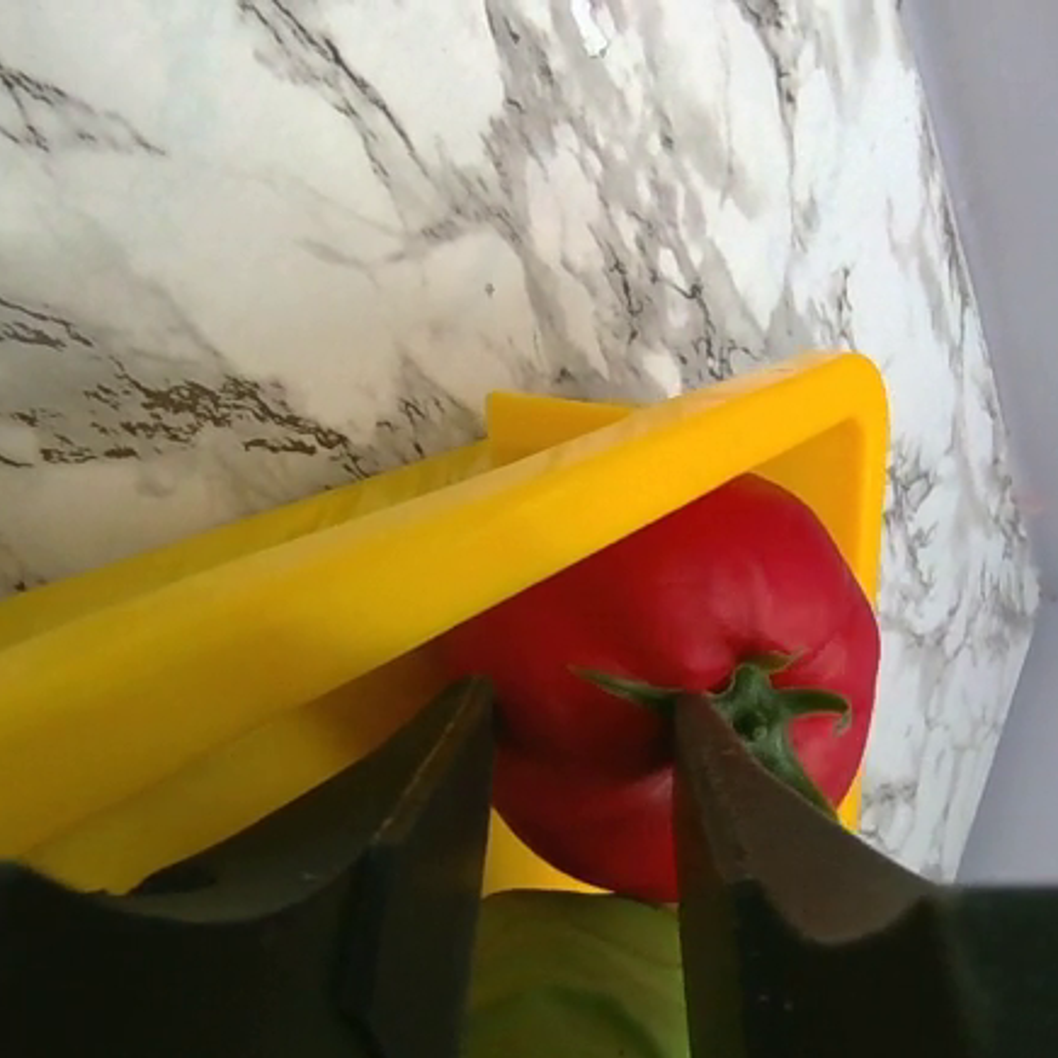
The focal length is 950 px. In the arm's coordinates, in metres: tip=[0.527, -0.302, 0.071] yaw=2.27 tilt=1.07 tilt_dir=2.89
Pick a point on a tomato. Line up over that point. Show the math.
Tomato: pixel (731, 600)
Spot straight below the gripper: (575, 713)
Offset right in the picture: about 0.013 m
Offset up in the picture: about 0.020 m
Picture right, in the arm's axes = (cos(yaw), sin(yaw)) = (cos(2.27), sin(2.27)) = (-0.644, 0.765)
Picture up, in the arm's axes = (-sin(yaw), cos(yaw)) = (-0.765, -0.644)
Move = offset right * picture right + offset up * picture up = 0.013 * (-0.644, 0.765) + 0.020 * (-0.765, -0.644) = (-0.024, -0.003) m
New position = tip + move = (0.527, -0.302) + (-0.024, -0.003) = (0.503, -0.305) m
Distance to move = sqrt((-0.024)^2 + (-0.003)^2) = 0.024 m
Lined up before moving (within 0.02 m)? 0.024 >= 0.02, so no
